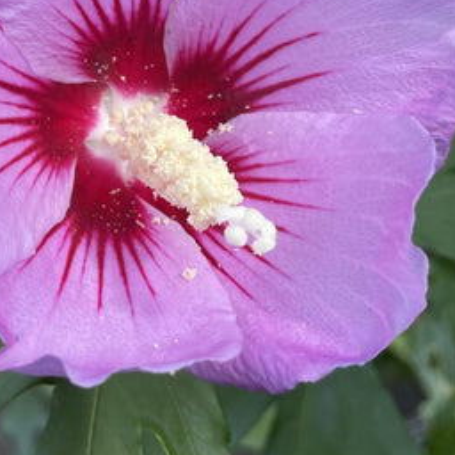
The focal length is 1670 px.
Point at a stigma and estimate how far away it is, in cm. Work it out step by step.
Location: (178, 169)
Edge pixels: (102, 105), (272, 247)
Size in pixels = sqrt((272 - 102)**2 + (247 - 105)**2) = 222 px
True size ~ 3.5 cm
Depth = focal length * true size / size in pixels = 1670 * 3.5 / 222 = 26.3 cm
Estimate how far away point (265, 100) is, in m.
0.26
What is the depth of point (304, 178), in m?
0.25
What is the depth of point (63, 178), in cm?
25.9
